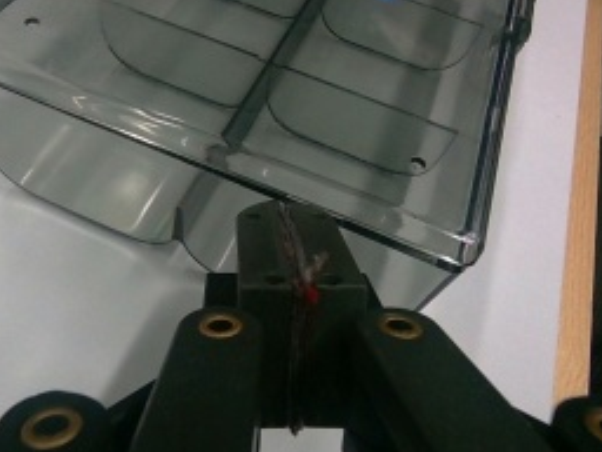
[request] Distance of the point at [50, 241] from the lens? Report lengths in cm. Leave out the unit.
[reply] 13.5
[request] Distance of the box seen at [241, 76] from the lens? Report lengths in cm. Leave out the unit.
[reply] 18.5
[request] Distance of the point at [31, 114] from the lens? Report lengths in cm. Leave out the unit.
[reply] 10.8
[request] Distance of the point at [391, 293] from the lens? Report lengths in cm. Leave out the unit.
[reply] 10.5
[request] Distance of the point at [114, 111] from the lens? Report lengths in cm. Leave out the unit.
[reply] 10.5
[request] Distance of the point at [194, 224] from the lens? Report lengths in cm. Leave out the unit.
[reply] 12.2
